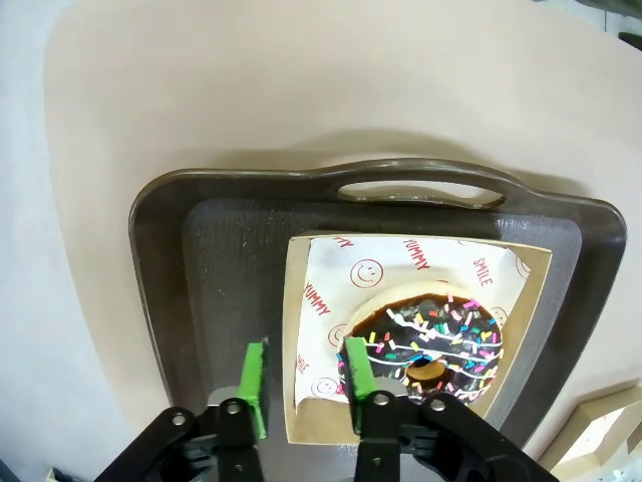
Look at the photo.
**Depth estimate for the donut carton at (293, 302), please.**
About 19.7 cm from the camera.

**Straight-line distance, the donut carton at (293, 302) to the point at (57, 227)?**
Close to 16.1 cm.

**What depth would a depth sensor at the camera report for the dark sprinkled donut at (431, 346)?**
17.7 cm from the camera.

